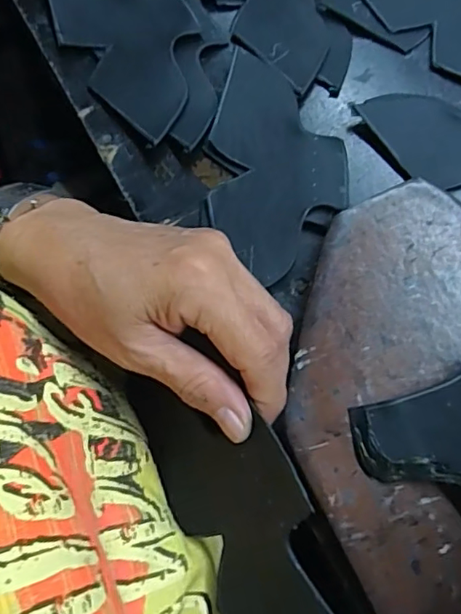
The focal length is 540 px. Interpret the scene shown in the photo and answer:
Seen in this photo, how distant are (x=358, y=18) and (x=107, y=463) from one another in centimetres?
32.9

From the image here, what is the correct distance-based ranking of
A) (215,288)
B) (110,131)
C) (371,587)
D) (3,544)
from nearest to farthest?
(3,544)
(215,288)
(371,587)
(110,131)

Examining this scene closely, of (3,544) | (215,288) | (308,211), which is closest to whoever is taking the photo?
(3,544)

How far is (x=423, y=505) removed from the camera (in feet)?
0.977

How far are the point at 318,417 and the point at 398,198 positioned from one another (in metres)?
0.141

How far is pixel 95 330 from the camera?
0.801ft

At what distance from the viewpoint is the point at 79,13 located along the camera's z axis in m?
0.388

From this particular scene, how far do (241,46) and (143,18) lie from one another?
0.251ft

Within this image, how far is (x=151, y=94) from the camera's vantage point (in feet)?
1.195

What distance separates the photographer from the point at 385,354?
31.2 centimetres

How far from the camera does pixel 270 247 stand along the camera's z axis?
340 millimetres

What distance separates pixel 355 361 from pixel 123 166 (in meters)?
0.200

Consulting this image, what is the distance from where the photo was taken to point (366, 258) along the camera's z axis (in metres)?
0.323

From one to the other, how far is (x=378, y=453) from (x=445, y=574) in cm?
6.7

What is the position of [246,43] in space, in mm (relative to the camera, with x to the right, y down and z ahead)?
(12, -190, 367)

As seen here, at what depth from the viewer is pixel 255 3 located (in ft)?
1.232

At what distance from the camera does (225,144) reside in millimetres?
356

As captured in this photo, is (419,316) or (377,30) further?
(377,30)

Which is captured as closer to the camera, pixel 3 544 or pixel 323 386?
pixel 3 544

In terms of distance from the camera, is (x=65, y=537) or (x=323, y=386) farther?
(x=323, y=386)

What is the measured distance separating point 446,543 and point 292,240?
0.186 m

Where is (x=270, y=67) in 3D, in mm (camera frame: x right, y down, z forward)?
(29, -171, 363)

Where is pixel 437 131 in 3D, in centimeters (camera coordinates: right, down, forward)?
(14.1, -11.9, 34.2)
